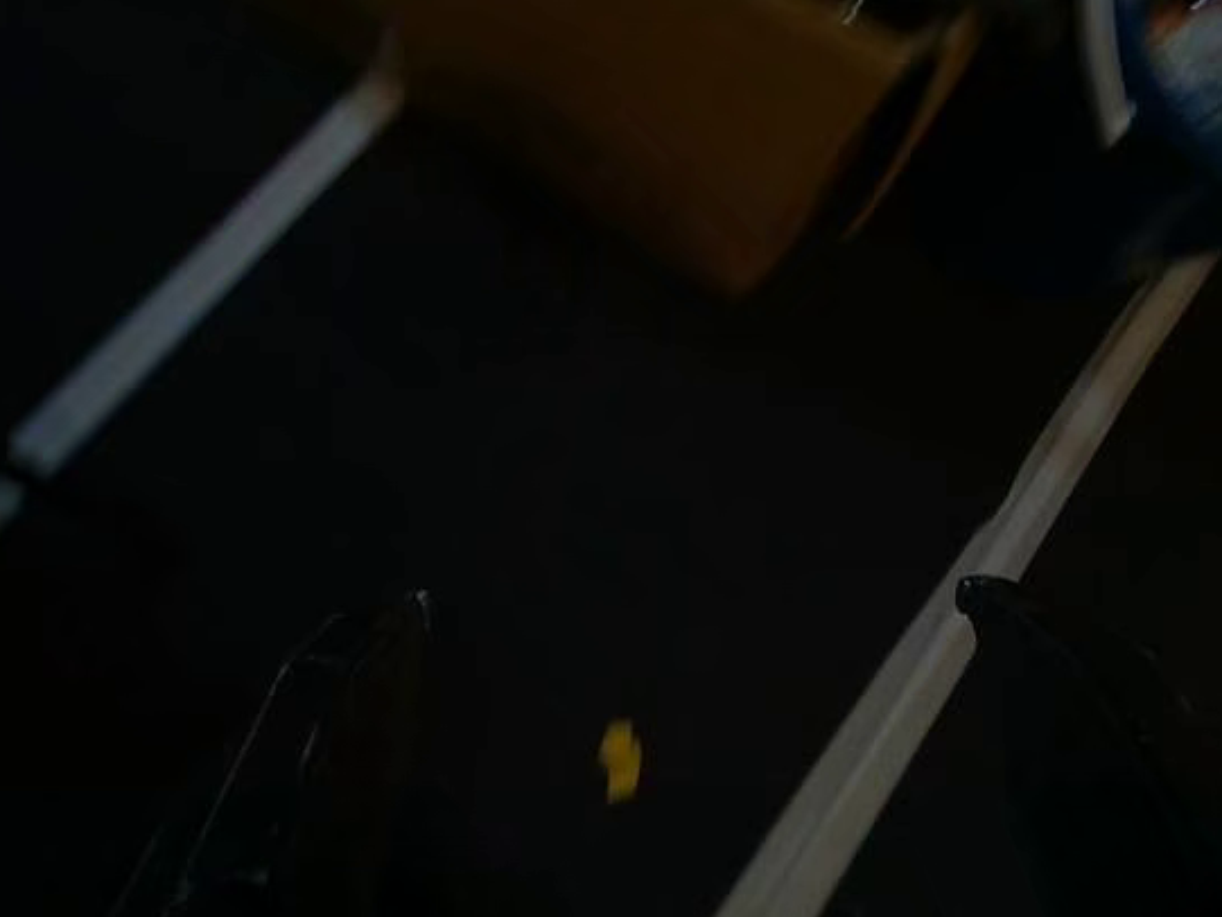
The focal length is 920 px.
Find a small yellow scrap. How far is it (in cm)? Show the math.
Pixel: (617, 755)
Opposite edges: (620, 719), (620, 802)
Size in the image = 802 − 719 = 83 px
Actual size ≈ 4.8 cm
Depth = focal length × actual size ÷ size in the image = 920 × 4.8 ÷ 83 = 53.2 cm
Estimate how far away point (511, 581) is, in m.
0.560
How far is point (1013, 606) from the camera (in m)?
0.094
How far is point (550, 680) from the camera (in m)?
0.549
